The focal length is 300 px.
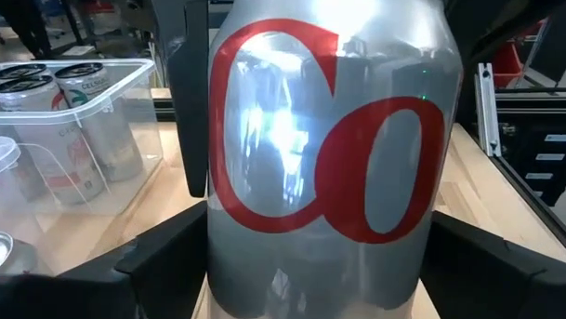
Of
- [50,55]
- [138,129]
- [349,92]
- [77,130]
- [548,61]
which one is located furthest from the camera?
[50,55]

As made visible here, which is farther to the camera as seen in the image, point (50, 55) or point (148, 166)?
point (50, 55)

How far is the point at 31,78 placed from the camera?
34.6 centimetres

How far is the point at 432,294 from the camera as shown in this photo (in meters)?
0.088

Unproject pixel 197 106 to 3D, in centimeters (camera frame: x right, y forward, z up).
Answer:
(-2.3, 8.0, 1.4)

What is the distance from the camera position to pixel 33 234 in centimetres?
26.4

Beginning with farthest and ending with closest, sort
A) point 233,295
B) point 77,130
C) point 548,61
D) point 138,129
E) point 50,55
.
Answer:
1. point 50,55
2. point 548,61
3. point 138,129
4. point 77,130
5. point 233,295

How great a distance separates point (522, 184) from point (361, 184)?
0.444m

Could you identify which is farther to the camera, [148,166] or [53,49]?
[53,49]

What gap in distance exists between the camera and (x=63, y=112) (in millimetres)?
280

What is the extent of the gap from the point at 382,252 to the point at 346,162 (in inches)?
1.00

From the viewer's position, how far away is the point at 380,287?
7.6cm

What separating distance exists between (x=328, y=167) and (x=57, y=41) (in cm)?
505.5

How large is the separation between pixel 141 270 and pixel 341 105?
53 millimetres

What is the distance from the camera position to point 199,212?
93mm

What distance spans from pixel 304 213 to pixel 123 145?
0.361 metres

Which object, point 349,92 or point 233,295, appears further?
point 233,295

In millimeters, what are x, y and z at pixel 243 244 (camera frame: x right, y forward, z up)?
(-10, 75, -21)

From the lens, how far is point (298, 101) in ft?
0.204

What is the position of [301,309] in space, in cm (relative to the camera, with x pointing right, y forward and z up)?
(0.5, 7.6, -3.8)

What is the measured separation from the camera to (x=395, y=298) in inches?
3.11

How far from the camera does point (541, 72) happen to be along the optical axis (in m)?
2.746
